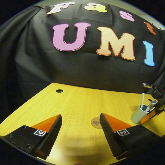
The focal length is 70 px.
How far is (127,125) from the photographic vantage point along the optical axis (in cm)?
8.2

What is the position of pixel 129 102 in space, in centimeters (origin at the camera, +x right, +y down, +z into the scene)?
(36.4, 17.4, 46.5)

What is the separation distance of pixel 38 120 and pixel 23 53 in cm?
64.8

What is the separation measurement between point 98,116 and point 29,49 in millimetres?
777

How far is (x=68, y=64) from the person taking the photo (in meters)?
0.551

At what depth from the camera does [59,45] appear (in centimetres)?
48.0

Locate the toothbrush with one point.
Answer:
[142, 99]

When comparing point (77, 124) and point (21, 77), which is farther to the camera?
point (21, 77)

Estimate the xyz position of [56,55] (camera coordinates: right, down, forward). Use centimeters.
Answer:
(-20.6, -24.2, 51.7)

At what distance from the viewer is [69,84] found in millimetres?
626

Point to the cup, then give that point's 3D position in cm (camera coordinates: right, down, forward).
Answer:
[138,115], at (27.3, 18.3, 24.5)

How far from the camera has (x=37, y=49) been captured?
0.477 m

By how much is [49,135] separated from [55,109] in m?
0.298

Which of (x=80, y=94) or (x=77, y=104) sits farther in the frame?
(x=80, y=94)

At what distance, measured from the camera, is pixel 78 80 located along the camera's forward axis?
0.607 m

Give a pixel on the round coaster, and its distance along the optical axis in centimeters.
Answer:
(97, 122), 28.3 centimeters

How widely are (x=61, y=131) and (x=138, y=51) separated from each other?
2.728 ft

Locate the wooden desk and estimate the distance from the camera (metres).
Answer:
[77, 103], 0.420 metres

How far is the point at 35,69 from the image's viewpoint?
21.29 inches

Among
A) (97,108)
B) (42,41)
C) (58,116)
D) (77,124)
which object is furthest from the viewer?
(42,41)

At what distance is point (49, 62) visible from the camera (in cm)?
53.9
